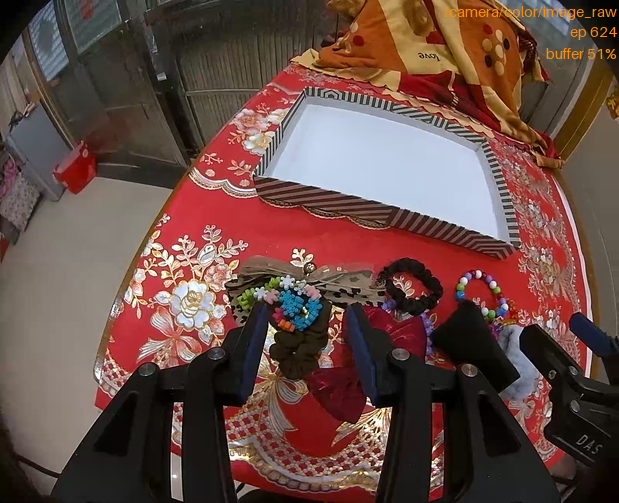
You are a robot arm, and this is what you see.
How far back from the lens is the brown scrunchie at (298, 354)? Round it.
7 in
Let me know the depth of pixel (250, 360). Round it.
3 in
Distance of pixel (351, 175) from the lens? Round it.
11 in
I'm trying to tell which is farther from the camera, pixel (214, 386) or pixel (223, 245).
pixel (223, 245)
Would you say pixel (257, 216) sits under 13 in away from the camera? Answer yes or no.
yes
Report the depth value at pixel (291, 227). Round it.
10 in
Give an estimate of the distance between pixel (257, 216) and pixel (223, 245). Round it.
2 in
